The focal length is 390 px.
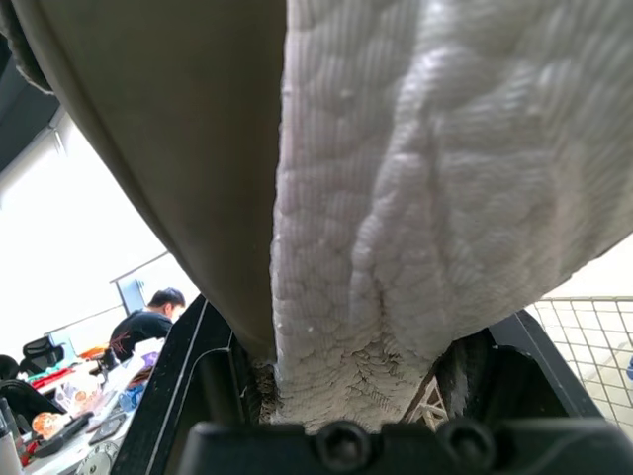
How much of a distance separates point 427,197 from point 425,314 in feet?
0.059

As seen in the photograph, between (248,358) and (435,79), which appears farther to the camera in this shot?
(248,358)

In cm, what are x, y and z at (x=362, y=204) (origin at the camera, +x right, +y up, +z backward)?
(0.7, 0.5, -6.0)

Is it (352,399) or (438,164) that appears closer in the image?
(438,164)

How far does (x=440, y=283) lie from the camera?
60mm

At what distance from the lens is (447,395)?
0.082 m

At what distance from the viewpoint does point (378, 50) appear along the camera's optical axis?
0.049 metres

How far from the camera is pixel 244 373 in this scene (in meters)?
0.069

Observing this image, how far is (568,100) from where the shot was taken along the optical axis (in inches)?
2.02

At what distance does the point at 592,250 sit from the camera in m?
0.067

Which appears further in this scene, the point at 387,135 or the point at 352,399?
the point at 352,399

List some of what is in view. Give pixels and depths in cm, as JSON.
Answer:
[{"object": "white sole", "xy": [426, 198], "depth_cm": 5.8}]

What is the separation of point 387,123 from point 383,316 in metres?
0.029

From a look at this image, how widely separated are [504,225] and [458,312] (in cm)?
1.6

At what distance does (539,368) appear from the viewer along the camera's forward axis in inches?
2.39

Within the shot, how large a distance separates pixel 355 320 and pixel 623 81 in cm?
4.9

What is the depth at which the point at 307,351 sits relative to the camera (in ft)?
0.212

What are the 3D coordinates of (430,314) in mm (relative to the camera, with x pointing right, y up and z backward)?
(18, -12, -60)
